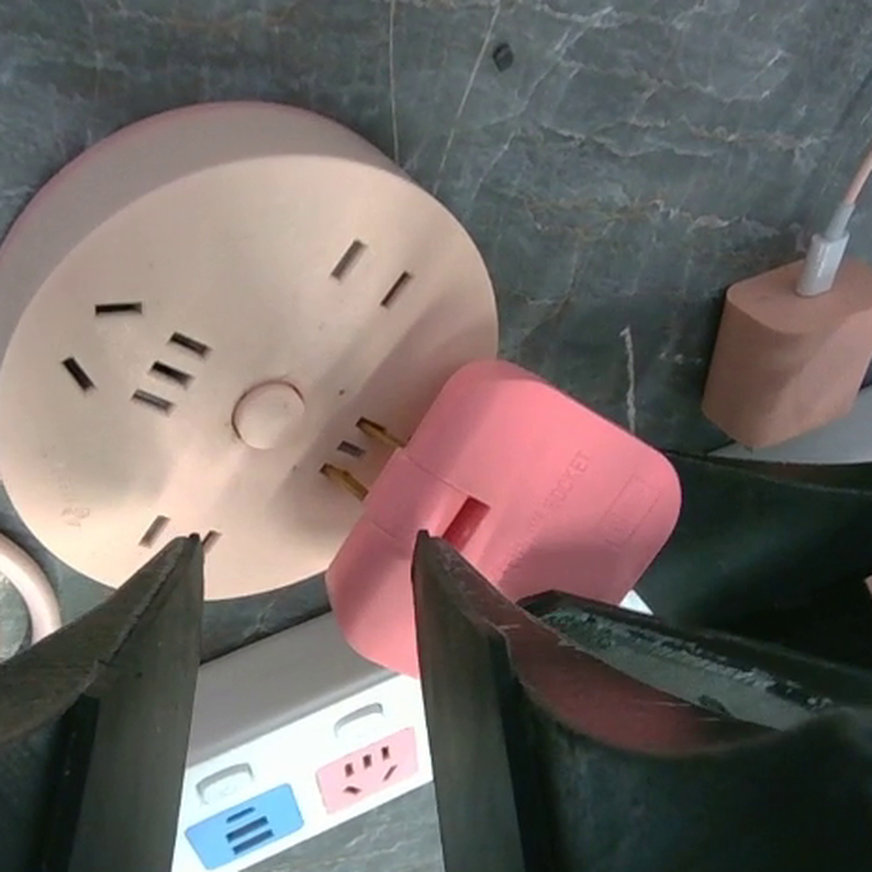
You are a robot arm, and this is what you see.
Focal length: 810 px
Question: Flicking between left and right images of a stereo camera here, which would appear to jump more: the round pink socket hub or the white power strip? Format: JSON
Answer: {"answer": "the round pink socket hub"}

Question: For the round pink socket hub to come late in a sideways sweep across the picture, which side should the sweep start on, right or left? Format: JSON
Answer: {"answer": "right"}

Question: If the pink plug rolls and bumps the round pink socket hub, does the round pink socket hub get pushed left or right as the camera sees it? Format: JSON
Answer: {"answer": "left"}

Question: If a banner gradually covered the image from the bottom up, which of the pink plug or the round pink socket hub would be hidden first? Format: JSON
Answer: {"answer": "the pink plug"}

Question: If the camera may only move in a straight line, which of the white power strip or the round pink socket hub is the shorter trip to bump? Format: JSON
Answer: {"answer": "the round pink socket hub"}

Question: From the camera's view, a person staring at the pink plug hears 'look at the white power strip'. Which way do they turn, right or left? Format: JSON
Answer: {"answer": "left"}

